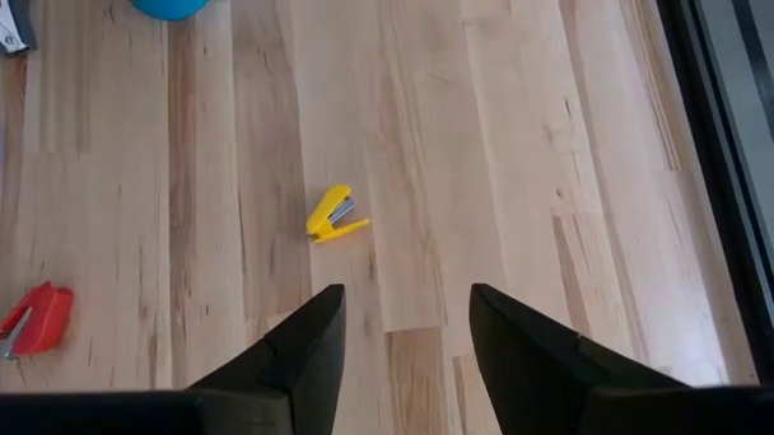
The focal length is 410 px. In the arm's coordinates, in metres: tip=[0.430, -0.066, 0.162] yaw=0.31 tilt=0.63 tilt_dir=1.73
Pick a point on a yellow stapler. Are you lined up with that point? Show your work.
Yellow stapler: at (336, 214)
Where the gripper would land, going straight down: (362, 324)
Offset right in the image: about -0.019 m
Offset up in the image: about 0.070 m
Image right, in the arm's axes = (cos(yaw), sin(yaw)) = (cos(0.31), sin(0.31)) = (0.952, 0.305)
Image up, in the arm's axes = (-sin(yaw), cos(yaw)) = (-0.305, 0.952)
Move = offset right * image right + offset up * image up = -0.019 * (0.952, 0.305) + 0.070 * (-0.305, 0.952) = (-0.039, 0.061) m
Target = tip + move = (0.430, -0.066) + (-0.039, 0.061) = (0.391, -0.005) m
Distance to move = sqrt((-0.039)^2 + 0.061^2) = 0.072 m
Lined up (within 0.02 m)? 0.072 >= 0.02, so no
